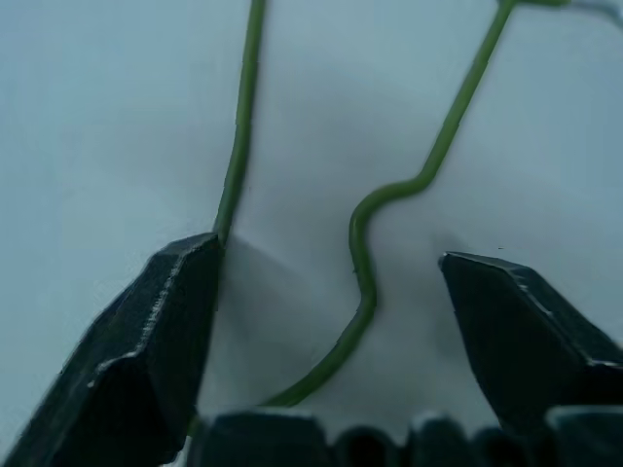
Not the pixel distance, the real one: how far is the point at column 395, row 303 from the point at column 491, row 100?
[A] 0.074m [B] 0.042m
[A] 0.074m
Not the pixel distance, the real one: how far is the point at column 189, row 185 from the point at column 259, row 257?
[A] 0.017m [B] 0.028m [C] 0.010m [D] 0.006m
[B] 0.028m
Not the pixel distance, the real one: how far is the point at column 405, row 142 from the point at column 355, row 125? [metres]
0.016m.
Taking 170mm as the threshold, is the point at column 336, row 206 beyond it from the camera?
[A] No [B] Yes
[A] No
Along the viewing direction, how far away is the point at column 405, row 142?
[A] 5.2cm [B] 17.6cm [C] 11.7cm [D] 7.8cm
[C] 11.7cm
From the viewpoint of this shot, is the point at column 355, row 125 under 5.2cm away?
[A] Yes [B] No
[B] No
